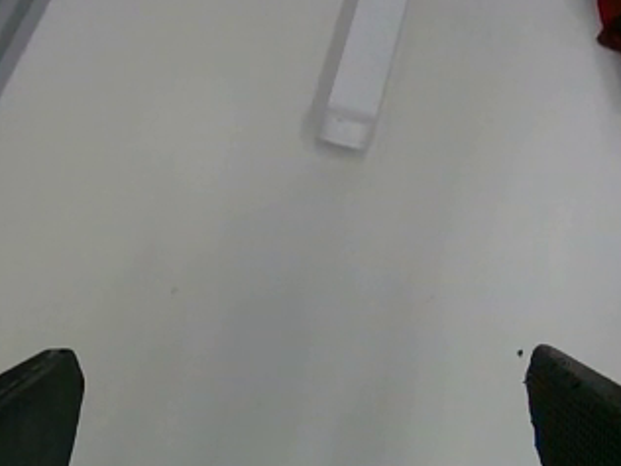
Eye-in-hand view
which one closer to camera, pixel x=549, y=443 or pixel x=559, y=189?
pixel x=549, y=443
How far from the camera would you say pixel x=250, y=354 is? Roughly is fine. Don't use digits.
three hundred ninety-six millimetres
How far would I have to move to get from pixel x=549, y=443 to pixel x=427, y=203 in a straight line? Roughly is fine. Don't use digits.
three hundred ten millimetres
